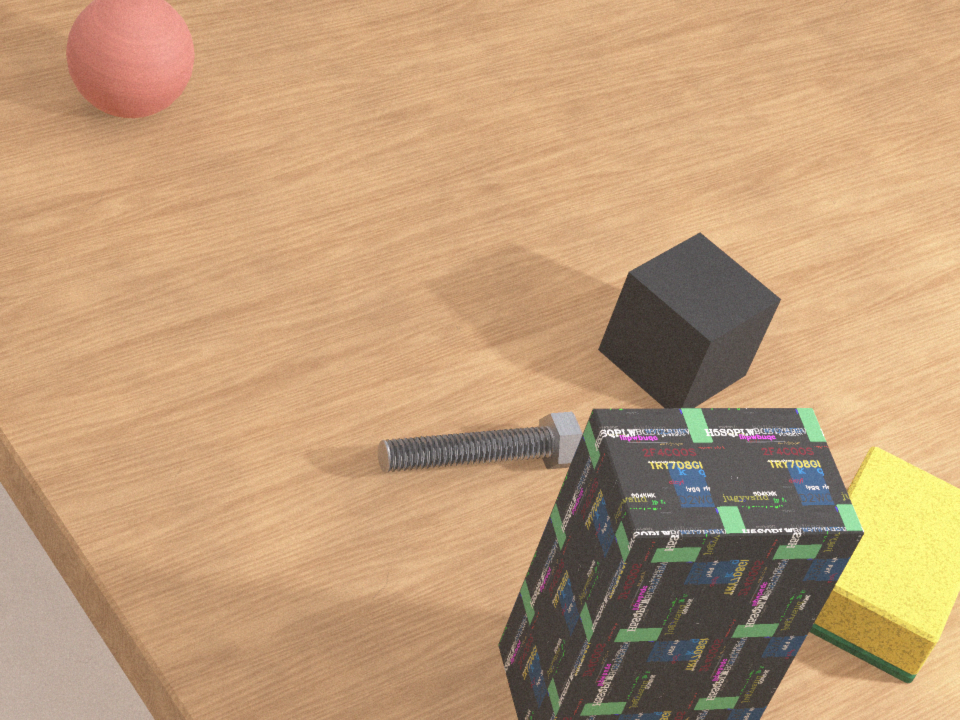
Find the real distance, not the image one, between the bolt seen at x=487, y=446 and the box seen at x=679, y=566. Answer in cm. around 21.0 cm
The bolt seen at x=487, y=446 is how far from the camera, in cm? around 104.4 cm
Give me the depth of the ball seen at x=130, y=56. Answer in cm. around 112.4 cm
